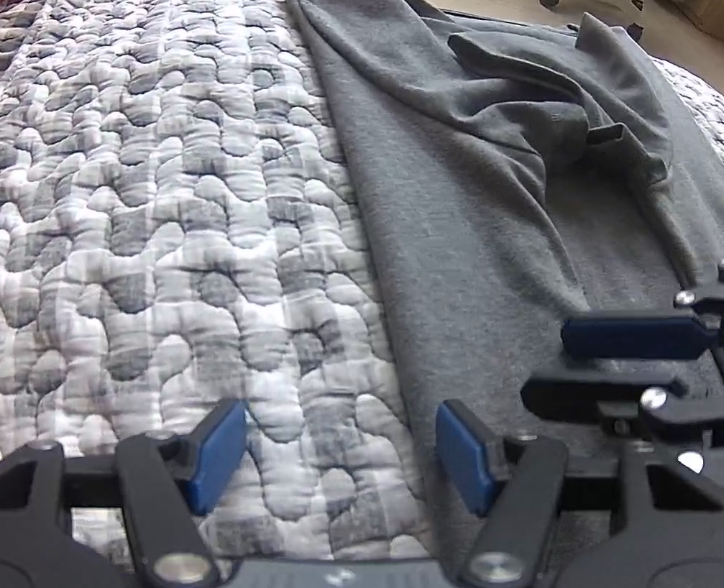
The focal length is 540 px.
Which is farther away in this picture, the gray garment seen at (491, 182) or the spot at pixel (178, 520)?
gray garment seen at (491, 182)
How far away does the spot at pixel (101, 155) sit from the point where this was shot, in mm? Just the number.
216
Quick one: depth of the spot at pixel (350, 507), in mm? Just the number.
160
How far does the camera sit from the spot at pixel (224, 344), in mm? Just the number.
179
